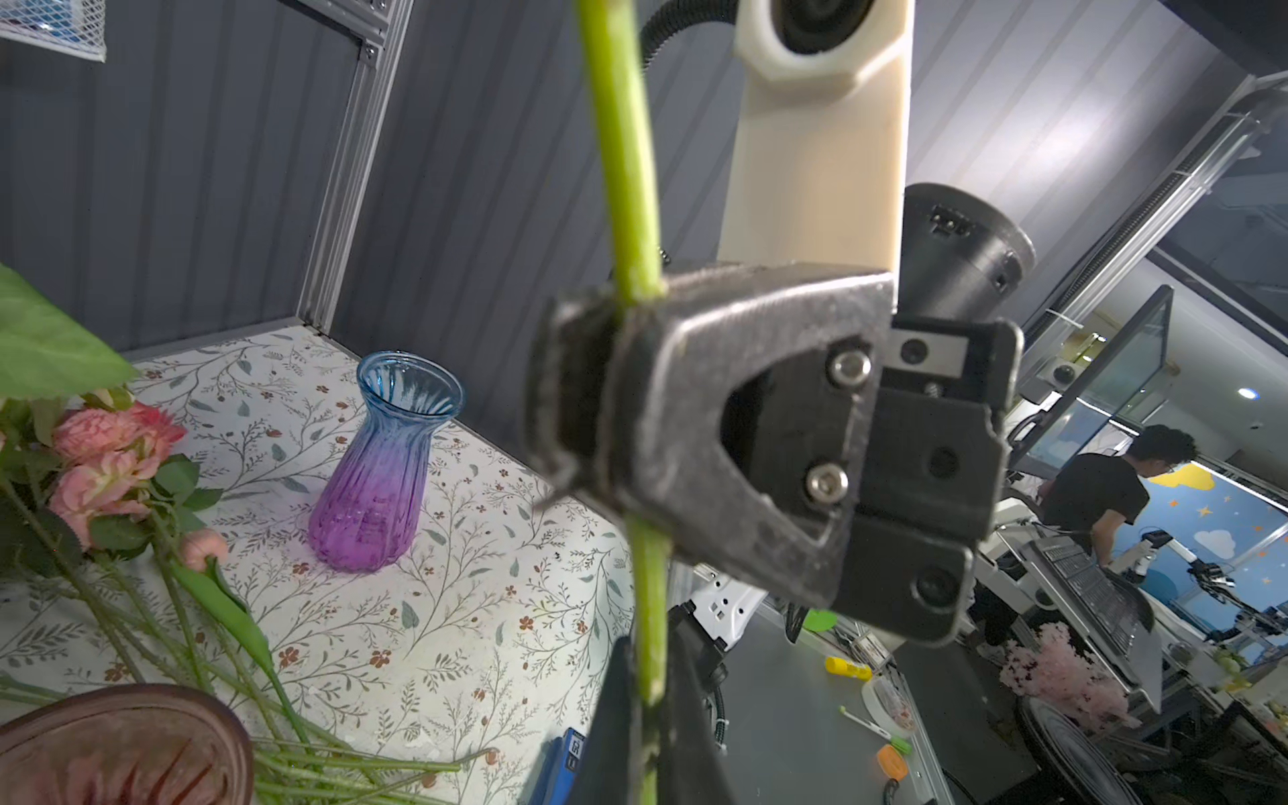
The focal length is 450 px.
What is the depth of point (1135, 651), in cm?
50.0
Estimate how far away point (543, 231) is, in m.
0.721
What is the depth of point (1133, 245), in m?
0.582
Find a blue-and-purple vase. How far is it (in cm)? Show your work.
Pixel: (383, 488)
Endpoints: (350, 572), (419, 357)
Size in the image = √((419 - 350)² + (572 - 357)²) = 226 px
Actual size ≈ 22.8 cm
Depth = focal length · actual size / size in the image = 450 · 22.8 / 226 = 45.4 cm
